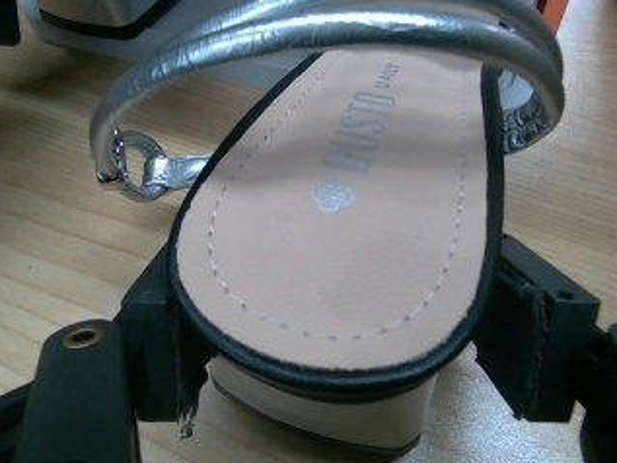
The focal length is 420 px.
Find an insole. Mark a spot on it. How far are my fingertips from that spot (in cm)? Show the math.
Where the fingertips would meet: pixel (334, 253), depth ≈ 11.2 cm
Insole: pixel (331, 234), depth ≈ 7.1 cm
Forward = object depth - fingertip depth = 7.1 - 11.2 = -4.1 cm
Right of the fingertips ≈ -0.4 cm
Down from the fingertips ≈ -0.6 cm
Straight-line distance = sqrt(forward^2 + right^2 + down^2) = sqrt((-4.1)^2 + (-0.4)^2 + (-0.6)^2) = 4.2 cm
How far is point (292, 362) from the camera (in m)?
0.057
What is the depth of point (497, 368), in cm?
7.7
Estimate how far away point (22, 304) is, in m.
0.127
